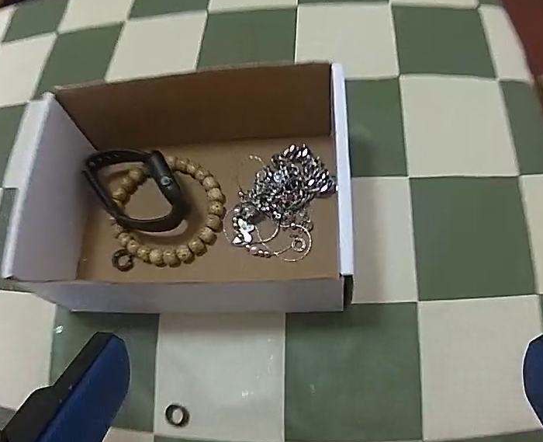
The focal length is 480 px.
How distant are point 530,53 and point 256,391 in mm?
934

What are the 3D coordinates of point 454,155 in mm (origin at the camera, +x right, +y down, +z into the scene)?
(120, -43, 298)

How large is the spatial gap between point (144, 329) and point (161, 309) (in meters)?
0.022

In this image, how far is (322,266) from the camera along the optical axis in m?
0.282

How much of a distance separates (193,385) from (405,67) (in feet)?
0.860

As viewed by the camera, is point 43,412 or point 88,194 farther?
point 88,194

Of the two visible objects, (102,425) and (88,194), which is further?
(88,194)

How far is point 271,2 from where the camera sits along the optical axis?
1.224 ft

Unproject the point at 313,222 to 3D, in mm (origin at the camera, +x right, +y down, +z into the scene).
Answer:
(25, 1, 293)

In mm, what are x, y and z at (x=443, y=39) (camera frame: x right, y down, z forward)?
(132, -142, 337)

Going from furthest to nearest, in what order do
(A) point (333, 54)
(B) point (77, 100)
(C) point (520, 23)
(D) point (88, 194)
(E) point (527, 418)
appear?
(C) point (520, 23) > (A) point (333, 54) > (D) point (88, 194) > (B) point (77, 100) > (E) point (527, 418)

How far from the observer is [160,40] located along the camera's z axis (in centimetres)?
37.3

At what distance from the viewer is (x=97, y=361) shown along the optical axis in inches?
3.97

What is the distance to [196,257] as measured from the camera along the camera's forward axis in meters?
0.294

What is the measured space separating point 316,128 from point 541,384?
23.7cm

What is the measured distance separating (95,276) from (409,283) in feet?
0.650

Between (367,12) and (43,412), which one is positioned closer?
(43,412)

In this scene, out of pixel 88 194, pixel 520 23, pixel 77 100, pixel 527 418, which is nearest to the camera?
pixel 527 418

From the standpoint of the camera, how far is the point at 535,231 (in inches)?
10.66

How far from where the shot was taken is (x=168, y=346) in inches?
10.89

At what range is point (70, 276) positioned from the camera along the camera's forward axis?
0.289 m

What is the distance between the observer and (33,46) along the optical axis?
1.307 feet

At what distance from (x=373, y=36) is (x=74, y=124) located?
0.757ft
